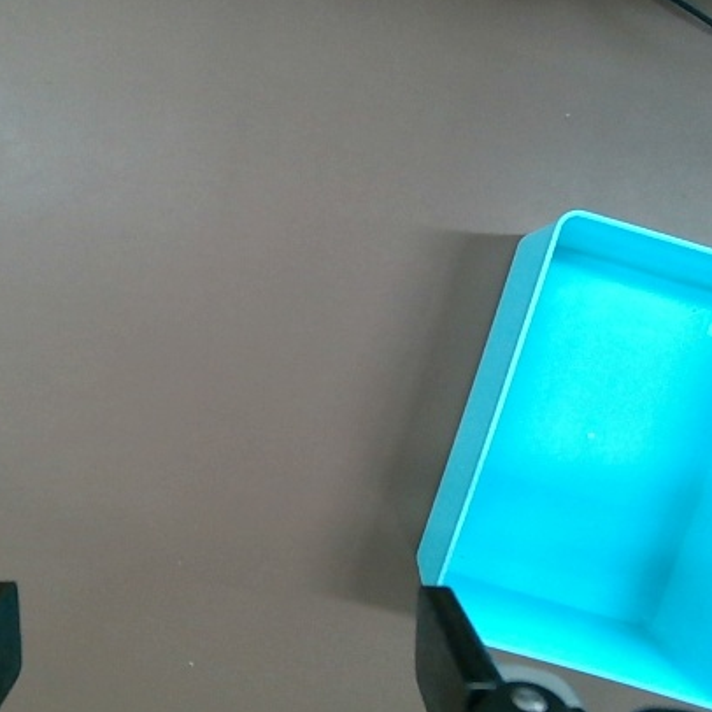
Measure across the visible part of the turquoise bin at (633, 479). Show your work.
Real size ~ 32.0 cm
Edges: (571, 666), (708, 248)
Size in the image = sqrt((708 - 571)**2 + (666 - 248)**2) = 440 px
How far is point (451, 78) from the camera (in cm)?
55.4
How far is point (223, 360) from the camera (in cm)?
58.3
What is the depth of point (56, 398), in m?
0.59
